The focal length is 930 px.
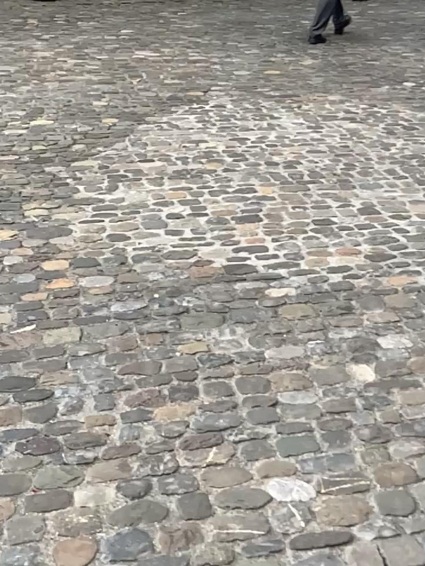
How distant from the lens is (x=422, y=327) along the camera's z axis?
116 inches

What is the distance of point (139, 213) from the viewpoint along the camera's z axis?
3.89 meters

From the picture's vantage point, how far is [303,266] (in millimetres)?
3396

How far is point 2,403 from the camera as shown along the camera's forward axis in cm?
252

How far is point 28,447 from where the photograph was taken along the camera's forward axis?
234 centimetres

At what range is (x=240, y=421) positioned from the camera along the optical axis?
245 centimetres

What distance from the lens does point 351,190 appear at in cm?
421

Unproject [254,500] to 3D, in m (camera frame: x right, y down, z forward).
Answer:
(0.10, 0.49, 2.16)

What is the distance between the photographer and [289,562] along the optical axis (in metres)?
1.97

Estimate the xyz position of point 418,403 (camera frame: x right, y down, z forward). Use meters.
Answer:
(0.56, 0.32, 2.54)

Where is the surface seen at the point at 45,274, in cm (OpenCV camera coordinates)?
(-58, -3, 329)

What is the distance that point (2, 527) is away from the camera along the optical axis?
206 centimetres

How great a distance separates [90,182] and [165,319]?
1.45 metres
